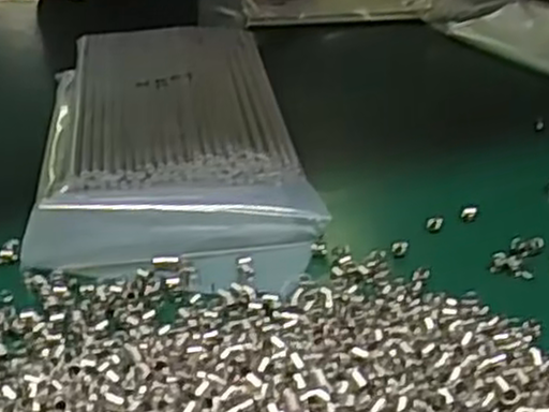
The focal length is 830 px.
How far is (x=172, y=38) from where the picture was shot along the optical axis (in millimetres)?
881

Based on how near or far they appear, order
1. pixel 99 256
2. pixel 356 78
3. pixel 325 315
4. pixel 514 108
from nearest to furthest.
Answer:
pixel 325 315, pixel 99 256, pixel 514 108, pixel 356 78

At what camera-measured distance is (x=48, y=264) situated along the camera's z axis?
57.0 centimetres

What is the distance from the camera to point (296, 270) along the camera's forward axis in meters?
0.557

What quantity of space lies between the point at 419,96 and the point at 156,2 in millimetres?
578

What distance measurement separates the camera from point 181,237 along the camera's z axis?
0.588 m

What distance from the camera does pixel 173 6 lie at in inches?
48.97

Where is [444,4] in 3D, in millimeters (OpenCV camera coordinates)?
(201, -238, 982)

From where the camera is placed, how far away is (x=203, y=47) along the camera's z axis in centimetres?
84.6

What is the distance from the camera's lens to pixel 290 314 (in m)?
0.508

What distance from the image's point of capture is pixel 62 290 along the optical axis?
1.796 feet

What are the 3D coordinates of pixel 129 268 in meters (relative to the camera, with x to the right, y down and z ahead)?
(-0.098, 0.042, 0.566)

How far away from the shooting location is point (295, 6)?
3.351 ft

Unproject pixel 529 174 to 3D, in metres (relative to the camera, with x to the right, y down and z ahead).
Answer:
(0.207, -0.026, 0.672)

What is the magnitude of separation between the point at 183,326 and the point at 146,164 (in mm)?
177

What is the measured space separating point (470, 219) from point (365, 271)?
4.27 inches

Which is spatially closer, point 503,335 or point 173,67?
point 503,335

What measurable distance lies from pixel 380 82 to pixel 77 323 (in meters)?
0.445

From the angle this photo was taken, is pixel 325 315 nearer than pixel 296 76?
Yes

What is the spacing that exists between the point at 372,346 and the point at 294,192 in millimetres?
210

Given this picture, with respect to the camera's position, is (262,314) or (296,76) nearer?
(262,314)

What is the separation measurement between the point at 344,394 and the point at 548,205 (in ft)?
0.975

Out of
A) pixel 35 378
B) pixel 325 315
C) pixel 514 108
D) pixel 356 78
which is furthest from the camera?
pixel 356 78
